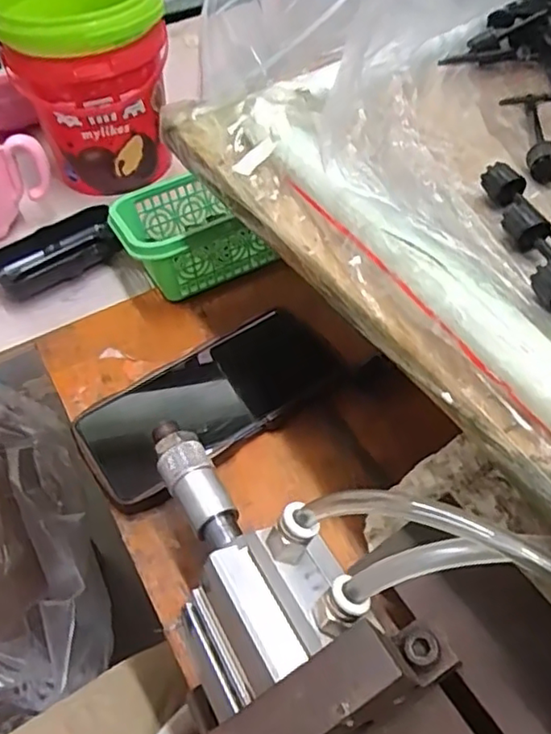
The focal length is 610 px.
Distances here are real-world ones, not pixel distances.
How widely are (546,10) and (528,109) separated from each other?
8.2cm

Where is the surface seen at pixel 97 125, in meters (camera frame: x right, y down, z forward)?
(-0.149, -0.203, 0.505)

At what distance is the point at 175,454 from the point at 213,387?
0.216 metres

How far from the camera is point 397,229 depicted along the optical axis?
25.2 centimetres

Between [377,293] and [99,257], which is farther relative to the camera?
[99,257]

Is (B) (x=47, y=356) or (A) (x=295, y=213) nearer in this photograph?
(A) (x=295, y=213)

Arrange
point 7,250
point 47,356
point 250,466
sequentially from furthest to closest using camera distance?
1. point 7,250
2. point 47,356
3. point 250,466

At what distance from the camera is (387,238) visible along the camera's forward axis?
0.253 meters

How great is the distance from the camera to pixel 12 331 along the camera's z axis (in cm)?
45.2

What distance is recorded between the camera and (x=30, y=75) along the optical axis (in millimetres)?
474

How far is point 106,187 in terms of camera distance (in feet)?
1.859

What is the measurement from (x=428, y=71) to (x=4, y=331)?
0.342 metres

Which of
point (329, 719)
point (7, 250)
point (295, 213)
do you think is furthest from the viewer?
point (7, 250)

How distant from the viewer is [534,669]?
235mm

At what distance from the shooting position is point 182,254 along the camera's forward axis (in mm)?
420

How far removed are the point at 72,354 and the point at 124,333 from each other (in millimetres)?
39

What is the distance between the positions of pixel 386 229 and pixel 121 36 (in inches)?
12.89

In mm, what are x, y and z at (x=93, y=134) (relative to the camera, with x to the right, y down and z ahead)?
(-155, -198, 512)

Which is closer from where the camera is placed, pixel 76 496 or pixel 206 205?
pixel 206 205

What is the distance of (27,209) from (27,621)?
0.424m

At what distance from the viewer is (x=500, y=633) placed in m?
0.244

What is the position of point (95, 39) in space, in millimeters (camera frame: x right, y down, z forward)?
(-136, -247, 453)

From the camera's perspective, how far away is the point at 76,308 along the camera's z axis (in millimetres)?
464
